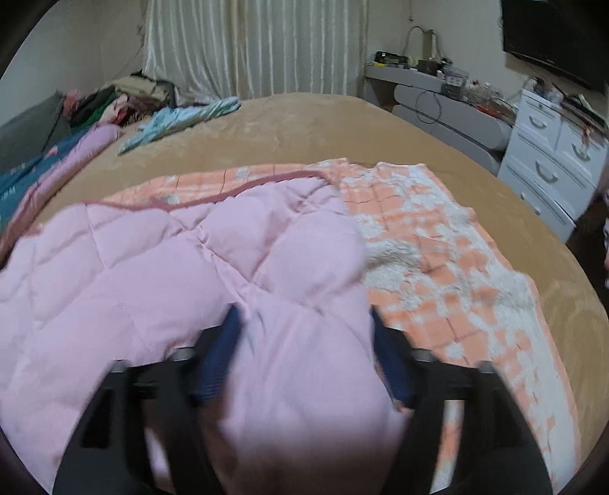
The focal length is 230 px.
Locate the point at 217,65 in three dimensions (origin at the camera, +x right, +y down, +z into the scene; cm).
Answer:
(-82.9, -179.6, 163.6)

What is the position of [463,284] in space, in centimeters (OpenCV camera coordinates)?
(15.8, 3.4, 18.8)

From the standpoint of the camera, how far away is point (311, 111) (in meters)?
0.738

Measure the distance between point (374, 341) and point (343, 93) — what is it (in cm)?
263.6

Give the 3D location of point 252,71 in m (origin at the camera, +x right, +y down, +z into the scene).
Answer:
(-0.493, -1.754, 1.771)

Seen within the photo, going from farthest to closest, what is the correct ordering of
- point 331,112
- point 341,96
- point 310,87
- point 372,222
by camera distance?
point 310,87 > point 341,96 > point 331,112 > point 372,222

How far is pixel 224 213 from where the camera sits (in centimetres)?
15.1

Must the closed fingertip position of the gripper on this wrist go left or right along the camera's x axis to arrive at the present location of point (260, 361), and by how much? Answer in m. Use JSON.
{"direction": "left", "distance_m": 0.019}

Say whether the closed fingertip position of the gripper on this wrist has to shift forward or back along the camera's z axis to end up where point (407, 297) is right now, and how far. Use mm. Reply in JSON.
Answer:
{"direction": "forward", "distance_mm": 56}

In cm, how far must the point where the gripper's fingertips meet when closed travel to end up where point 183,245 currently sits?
8.4

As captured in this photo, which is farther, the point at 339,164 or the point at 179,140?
the point at 179,140

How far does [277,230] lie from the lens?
13.8 cm

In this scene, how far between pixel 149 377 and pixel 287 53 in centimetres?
254.9

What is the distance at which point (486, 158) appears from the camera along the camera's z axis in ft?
2.849

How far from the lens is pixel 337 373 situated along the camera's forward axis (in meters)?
0.078

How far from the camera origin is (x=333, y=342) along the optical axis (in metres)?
0.089

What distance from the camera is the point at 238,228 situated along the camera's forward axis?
14.0 cm

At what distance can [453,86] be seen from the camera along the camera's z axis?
1.172 meters

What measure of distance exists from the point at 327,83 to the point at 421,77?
1.065 m

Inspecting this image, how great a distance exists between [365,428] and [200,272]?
4.26 inches

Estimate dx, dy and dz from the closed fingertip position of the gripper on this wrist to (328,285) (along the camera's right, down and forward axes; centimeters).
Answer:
(1.1, -2.0, -2.2)

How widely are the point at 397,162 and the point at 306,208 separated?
336mm

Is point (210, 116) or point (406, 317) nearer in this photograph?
point (406, 317)

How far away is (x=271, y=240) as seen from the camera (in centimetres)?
13.4

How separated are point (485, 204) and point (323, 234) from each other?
0.354 meters

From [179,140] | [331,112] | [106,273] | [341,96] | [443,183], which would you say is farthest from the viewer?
[341,96]

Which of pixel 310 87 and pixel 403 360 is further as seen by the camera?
pixel 310 87
